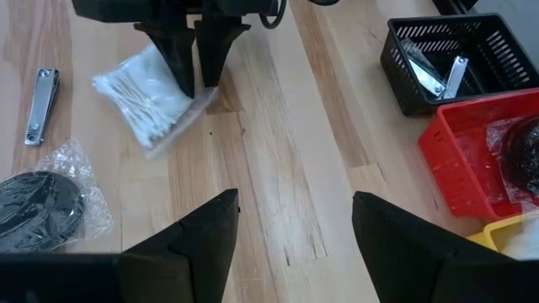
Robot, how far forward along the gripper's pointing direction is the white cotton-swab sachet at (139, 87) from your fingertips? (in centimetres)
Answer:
18.4 cm in the pointing direction.
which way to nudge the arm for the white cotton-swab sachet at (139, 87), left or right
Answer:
Left, no doubt.
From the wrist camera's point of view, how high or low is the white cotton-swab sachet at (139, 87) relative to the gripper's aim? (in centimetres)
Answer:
2.1 cm up relative to the gripper axis.
